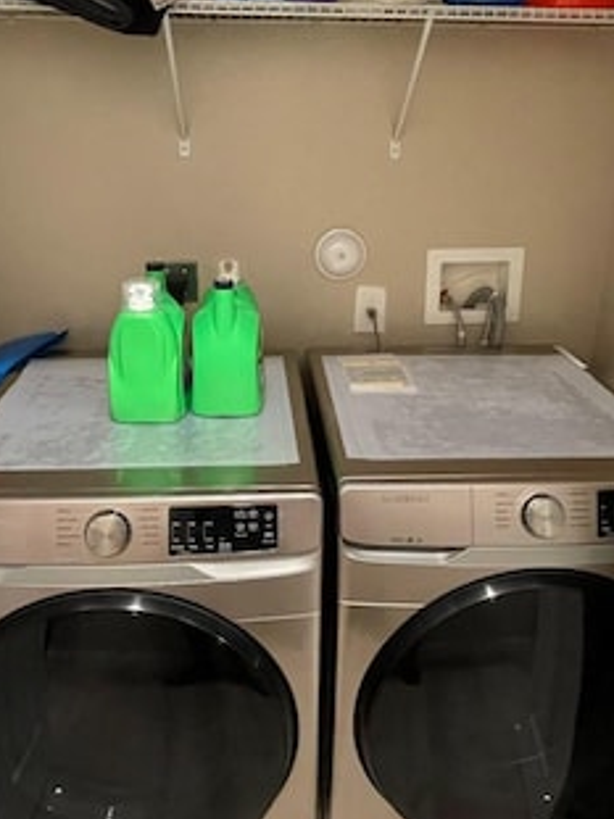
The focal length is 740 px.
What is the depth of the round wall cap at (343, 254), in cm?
193.8
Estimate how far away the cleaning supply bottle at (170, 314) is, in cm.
144.4
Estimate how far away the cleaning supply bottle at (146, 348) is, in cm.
142.3
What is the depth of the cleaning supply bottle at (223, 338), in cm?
144.9
